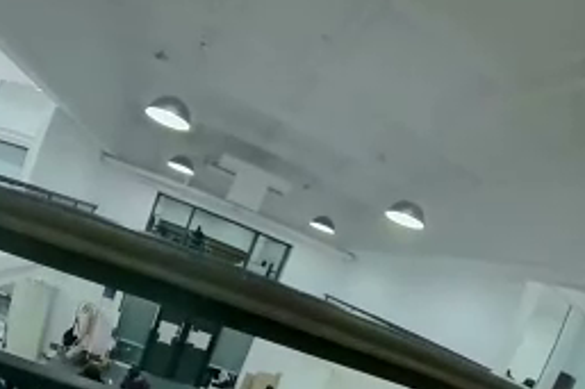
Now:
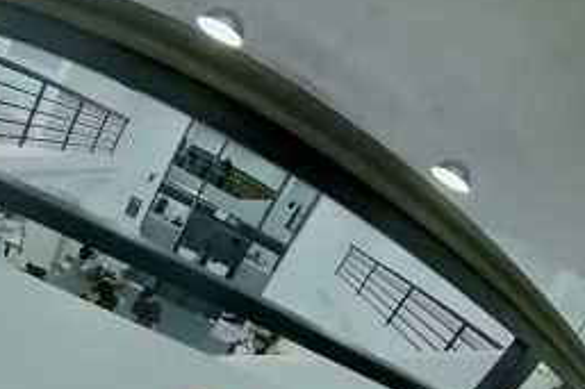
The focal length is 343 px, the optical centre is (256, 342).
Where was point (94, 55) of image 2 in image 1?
[26, 250]
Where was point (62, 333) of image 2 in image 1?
out of view
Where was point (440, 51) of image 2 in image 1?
[374, 102]
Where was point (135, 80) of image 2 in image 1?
[61, 266]
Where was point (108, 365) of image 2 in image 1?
out of view
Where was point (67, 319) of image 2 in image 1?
out of view
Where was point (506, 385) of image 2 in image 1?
out of view
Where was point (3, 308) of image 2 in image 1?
out of view
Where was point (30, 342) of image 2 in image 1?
out of view
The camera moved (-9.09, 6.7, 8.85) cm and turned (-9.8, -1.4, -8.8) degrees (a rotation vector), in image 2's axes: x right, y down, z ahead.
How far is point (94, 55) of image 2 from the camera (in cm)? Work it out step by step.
In image 1: (26, 250)
Lens distortion: too large to triangulate
Depth by eye ≈ 26.6 cm
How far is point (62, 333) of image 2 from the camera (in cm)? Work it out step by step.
In image 1: out of view, so can't triangulate
Depth by eye ≈ 23.1 cm
